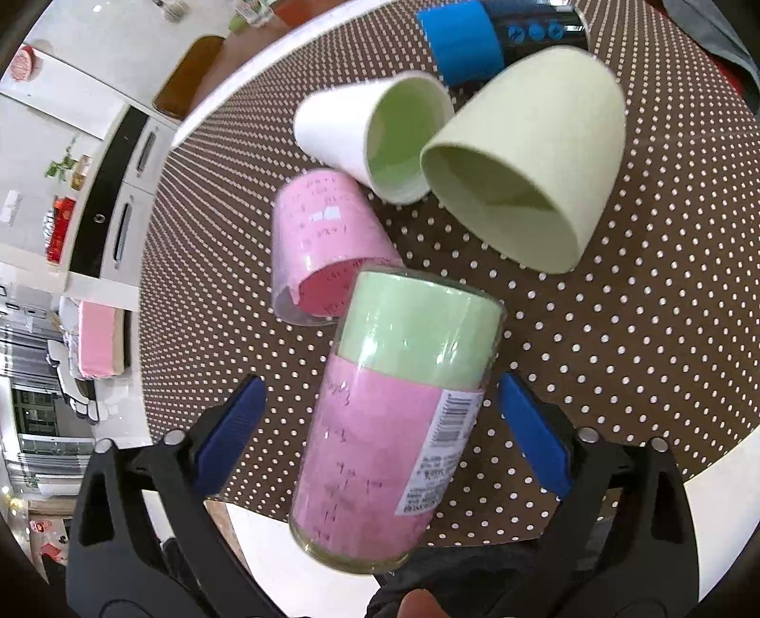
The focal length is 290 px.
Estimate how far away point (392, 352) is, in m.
0.094
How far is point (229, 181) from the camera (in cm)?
26.9
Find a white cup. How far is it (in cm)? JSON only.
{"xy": [365, 133], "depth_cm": 11.5}
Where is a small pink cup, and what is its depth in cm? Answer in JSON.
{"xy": [323, 247], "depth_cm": 12.4}
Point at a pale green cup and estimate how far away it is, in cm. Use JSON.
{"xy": [527, 161], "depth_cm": 7.3}
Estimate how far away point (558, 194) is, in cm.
7.4
